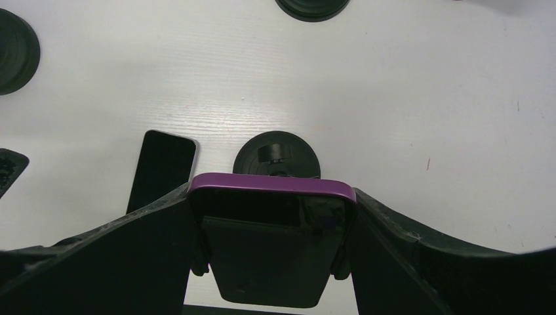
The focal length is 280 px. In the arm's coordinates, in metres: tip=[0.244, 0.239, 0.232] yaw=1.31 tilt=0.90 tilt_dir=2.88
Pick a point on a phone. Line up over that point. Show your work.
Phone: pixel (168, 150)
Where the gripper would land: (271, 190)
Error right in the picture ≈ -0.134 m
Error up in the picture ≈ 0.030 m
Picture right, in the arm's axes = (cos(yaw), sin(yaw)) = (cos(1.31), sin(1.31)) = (0.258, 0.966)
Picture up, in the arm's axes = (-sin(yaw), cos(yaw)) = (-0.966, 0.258)
Move = error right * picture right + error up * picture up = -0.134 * (0.258, 0.966) + 0.030 * (-0.966, 0.258) = (-0.064, -0.122) m
New position = tip + move = (0.244, 0.239) + (-0.064, -0.122) = (0.180, 0.117) m
Distance to move = sqrt((-0.064)^2 + (-0.122)^2) = 0.138 m
Lined up already (within 0.02 m)? 0.138 >= 0.02, so no
